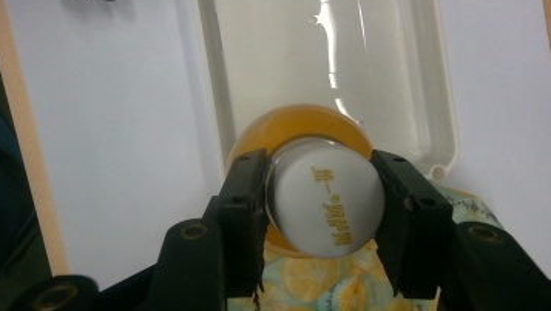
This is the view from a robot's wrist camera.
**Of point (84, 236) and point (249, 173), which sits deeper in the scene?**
point (84, 236)

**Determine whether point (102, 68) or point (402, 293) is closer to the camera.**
point (402, 293)

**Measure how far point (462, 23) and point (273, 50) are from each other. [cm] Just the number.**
19.1

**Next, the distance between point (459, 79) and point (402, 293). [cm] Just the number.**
30.9

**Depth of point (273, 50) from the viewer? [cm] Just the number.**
30.5

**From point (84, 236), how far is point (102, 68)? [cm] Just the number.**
14.5

